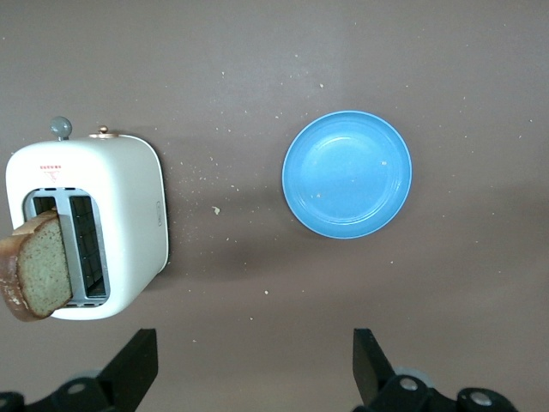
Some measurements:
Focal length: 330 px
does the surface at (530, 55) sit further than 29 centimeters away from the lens Yes.
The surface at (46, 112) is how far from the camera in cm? Depth: 50.6 centimeters.
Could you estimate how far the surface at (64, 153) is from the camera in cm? 36.5 centimeters.
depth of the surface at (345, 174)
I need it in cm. 52.7 centimeters from the camera.
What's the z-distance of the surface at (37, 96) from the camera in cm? About 50.1 centimeters.
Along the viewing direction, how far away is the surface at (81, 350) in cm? I'd estimate 60.6 centimeters.
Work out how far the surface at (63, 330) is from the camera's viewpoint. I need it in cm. Maybe 59.6 centimeters.
